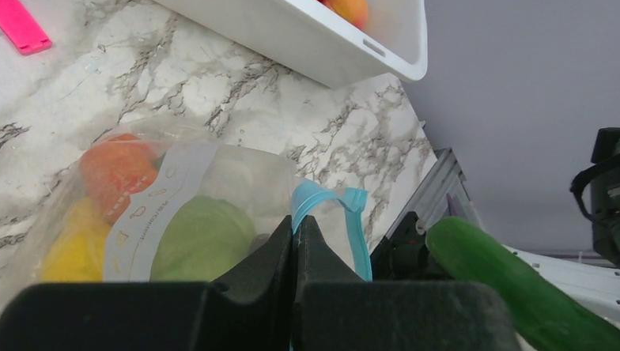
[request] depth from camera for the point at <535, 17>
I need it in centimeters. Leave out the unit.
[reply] 52.1
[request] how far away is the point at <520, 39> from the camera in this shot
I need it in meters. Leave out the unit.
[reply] 0.549
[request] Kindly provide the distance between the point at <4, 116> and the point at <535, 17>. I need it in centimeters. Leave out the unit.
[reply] 67.4
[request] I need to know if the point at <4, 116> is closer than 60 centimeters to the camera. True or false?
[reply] true
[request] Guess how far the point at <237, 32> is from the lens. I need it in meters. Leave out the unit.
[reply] 0.403
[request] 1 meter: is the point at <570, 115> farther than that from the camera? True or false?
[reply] false
